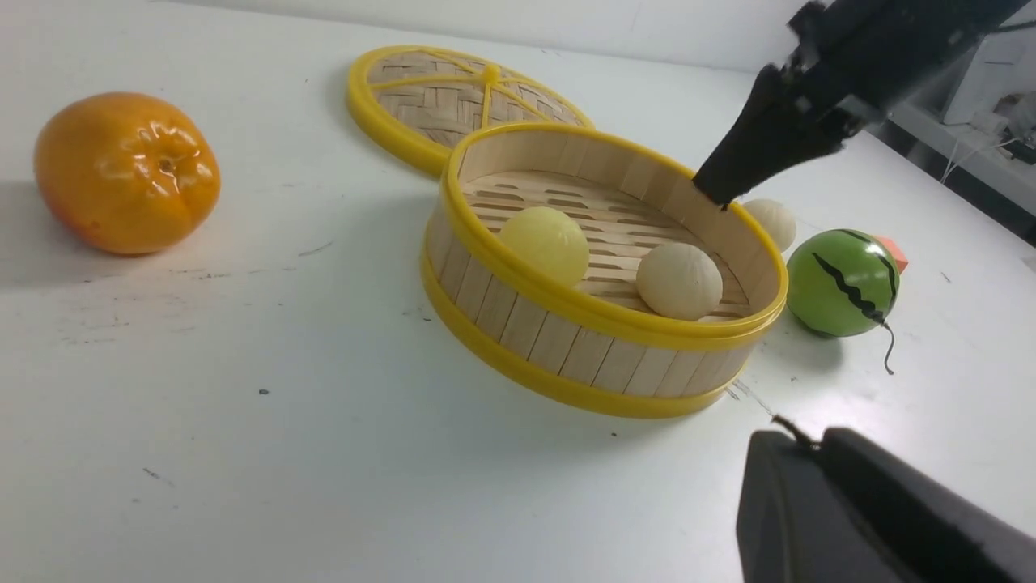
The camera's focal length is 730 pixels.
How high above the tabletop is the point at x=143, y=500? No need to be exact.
0mm
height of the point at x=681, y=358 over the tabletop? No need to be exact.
46mm
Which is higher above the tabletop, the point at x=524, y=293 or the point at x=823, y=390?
the point at x=524, y=293
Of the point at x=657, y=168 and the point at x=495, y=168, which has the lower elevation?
the point at x=495, y=168
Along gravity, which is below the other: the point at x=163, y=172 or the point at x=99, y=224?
the point at x=99, y=224
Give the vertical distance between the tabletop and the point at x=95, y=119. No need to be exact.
72mm
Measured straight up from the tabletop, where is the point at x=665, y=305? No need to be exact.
41mm
